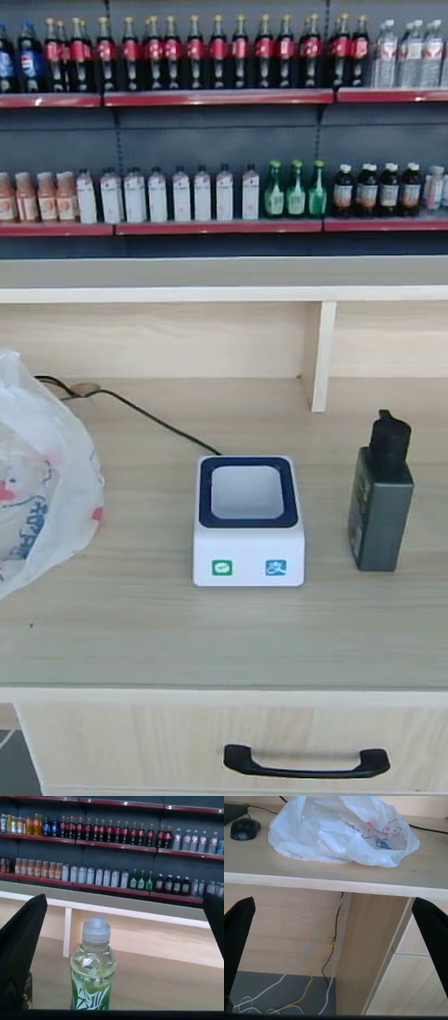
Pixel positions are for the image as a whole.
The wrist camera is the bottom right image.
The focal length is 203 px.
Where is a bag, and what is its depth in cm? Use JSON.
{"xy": [340, 827], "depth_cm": 28.0}
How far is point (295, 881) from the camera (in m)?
0.297
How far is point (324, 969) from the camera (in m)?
1.125
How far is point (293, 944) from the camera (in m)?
1.030
